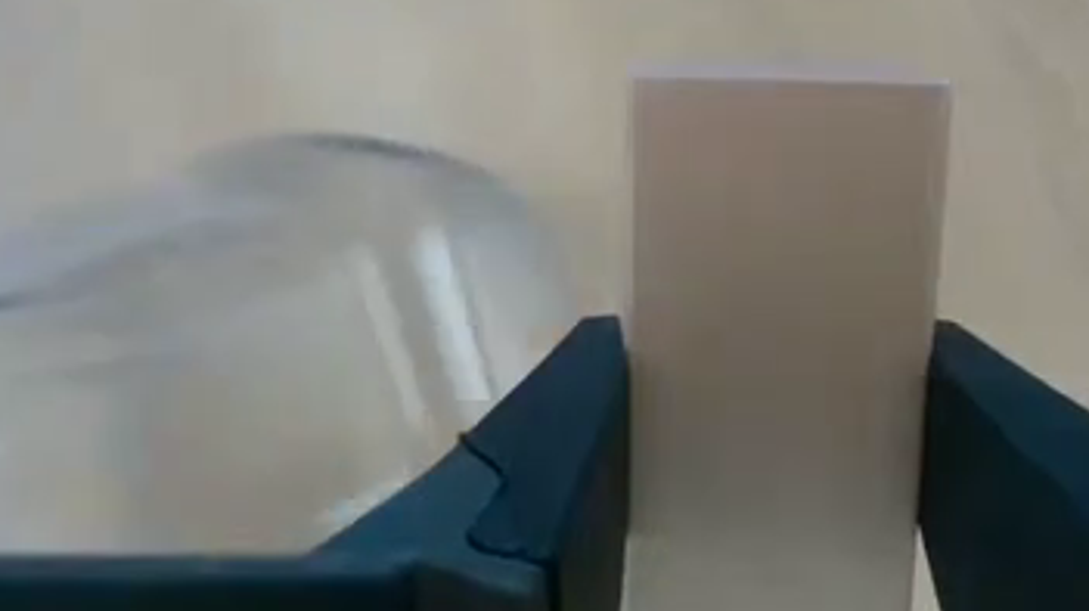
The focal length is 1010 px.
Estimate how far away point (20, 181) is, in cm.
28.2
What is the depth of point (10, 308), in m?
0.280
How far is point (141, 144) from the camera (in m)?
0.280
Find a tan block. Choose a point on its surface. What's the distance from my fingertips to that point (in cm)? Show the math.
Where the fingertips would meet: pixel (778, 374), depth ≈ 11.0 cm
Tan block: pixel (777, 345), depth ≈ 9.4 cm
Forward = object depth - fingertip depth = 9.4 - 11.0 = -1.6 cm
Right of the fingertips ≈ -0.2 cm
Down from the fingertips ≈ -0.5 cm
Total distance = √(forward² + right² + down²) = √((-1.6)² + (-0.2)² + (-0.5)²) = 1.7 cm
